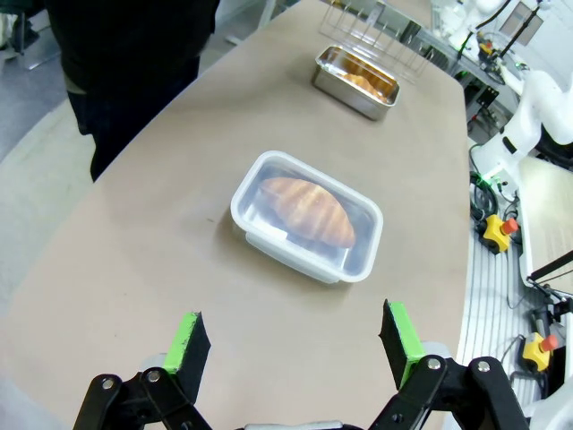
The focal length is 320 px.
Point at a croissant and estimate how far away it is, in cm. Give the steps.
Pixel: (313, 214)
Edge pixels: (276, 177), (346, 248)
Size in the image = √((346 − 276)² + (248 − 177)²) = 100 px
Real size ≈ 13.4 cm
Depth = focal length × real size ÷ size in the image = 320 × 13.4 ÷ 100 = 42.9 cm
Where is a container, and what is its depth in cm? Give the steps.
Pixel: (319, 232)
Edge pixels: (241, 183), (374, 257)
Size in the image = √((374 − 241)² + (257 − 183)²) = 152 px
Real size ≈ 19.3 cm
Depth = focal length × real size ÷ size in the image = 320 × 19.3 ÷ 152 = 40.6 cm
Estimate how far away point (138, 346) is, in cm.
31.9
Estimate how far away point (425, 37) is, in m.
1.620
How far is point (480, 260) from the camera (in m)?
0.748
